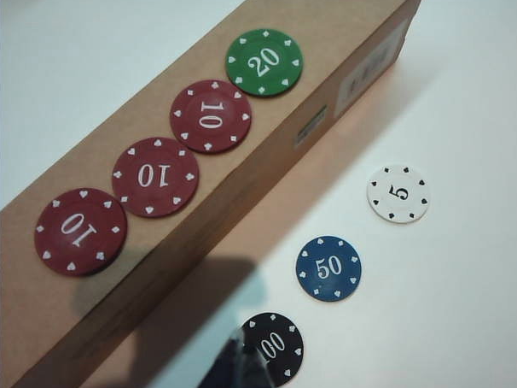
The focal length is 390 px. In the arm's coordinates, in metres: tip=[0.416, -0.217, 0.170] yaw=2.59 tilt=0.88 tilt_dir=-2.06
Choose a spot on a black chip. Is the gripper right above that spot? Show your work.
Black chip: pixel (273, 348)
Spot straight below the gripper: (276, 354)
Gap right in the picture ≈ -0.001 m
Gap up in the picture ≈ 0.003 m
Picture right, in the arm's axes = (cos(yaw), sin(yaw)) = (cos(2.59), sin(2.59)) = (-0.852, 0.524)
Picture up, in the arm's axes = (-sin(yaw), cos(yaw)) = (-0.524, -0.852)
Move = gap right × picture right + gap up × picture up = -0.001 × (-0.852, 0.524) + 0.003 × (-0.524, -0.852) = (-0.001, -0.003) m
New position = tip + move = (0.416, -0.217) + (-0.001, -0.003) = (0.415, -0.220) m
Length of the move = √((-0.001)² + (-0.003)²) = 0.003 m
Lined up (within 0.02 m)? 0.003 < 0.02, so yes
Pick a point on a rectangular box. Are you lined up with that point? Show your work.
Rectangular box: pixel (221, 193)
Spot straight below the gripper: (276, 354)
Gap right in the picture ≈ -0.023 m
Gap up in the picture ≈ 0.070 m
Picture right, in the arm's axes = (cos(yaw), sin(yaw)) = (cos(2.59), sin(2.59)) = (-0.852, 0.524)
Picture up, in the arm's axes = (-sin(yaw), cos(yaw)) = (-0.524, -0.852)
Move = gap right × picture right + gap up × picture up = -0.023 × (-0.852, 0.524) + 0.070 × (-0.524, -0.852) = (-0.017, -0.072) m
New position = tip + move = (0.416, -0.217) + (-0.017, -0.072) = (0.399, -0.289) m
Length of the move = √((-0.017)² + (-0.072)²) = 0.074 m
Lined up (within 0.02 m)? 0.074 ≥ 0.02, so no
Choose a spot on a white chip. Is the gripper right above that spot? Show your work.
White chip: pixel (398, 193)
Spot straight below the gripper: (276, 354)
Gap right in the picture ≈ 0.076 m
Gap up in the picture ≈ 0.095 m
Picture right, in the arm's axes = (cos(yaw), sin(yaw)) = (cos(2.59), sin(2.59)) = (-0.852, 0.524)
Picture up, in the arm's axes = (-sin(yaw), cos(yaw)) = (-0.524, -0.852)
Move = gap right × picture right + gap up × picture up = 0.076 × (-0.852, 0.524) + 0.095 × (-0.524, -0.852) = (-0.115, -0.041) m
New position = tip + move = (0.416, -0.217) + (-0.115, -0.041) = (0.301, -0.258) m
Length of the move = √((-0.115)² + (-0.041)²) = 0.122 m
Lined up (within 0.02 m)? 0.122 ≥ 0.02, so no
